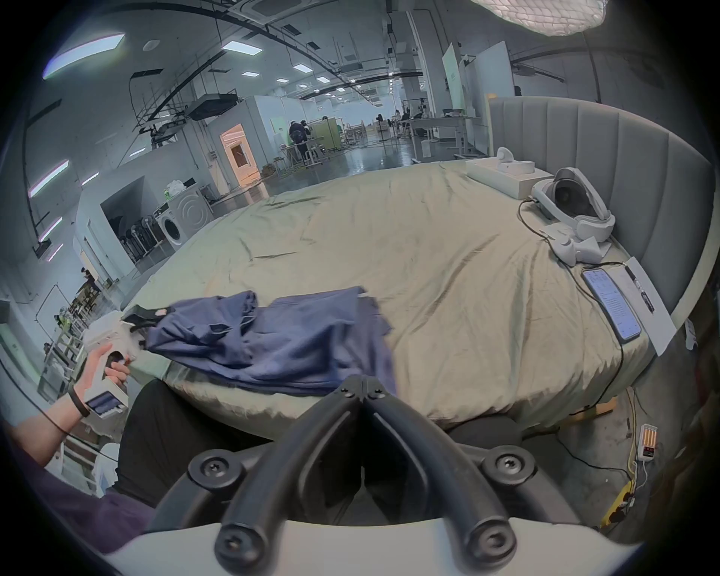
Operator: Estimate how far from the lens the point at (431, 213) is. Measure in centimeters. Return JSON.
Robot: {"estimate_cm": 51.7}
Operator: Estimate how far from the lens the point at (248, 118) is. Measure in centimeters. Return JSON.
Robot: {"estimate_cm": 477.4}
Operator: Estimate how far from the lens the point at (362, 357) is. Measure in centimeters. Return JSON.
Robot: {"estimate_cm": 23.8}
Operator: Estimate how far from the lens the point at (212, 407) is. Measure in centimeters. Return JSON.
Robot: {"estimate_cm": 25.9}
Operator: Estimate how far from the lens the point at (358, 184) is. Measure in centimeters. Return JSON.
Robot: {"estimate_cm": 85.7}
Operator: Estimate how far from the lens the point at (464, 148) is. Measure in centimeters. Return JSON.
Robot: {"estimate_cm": 288.1}
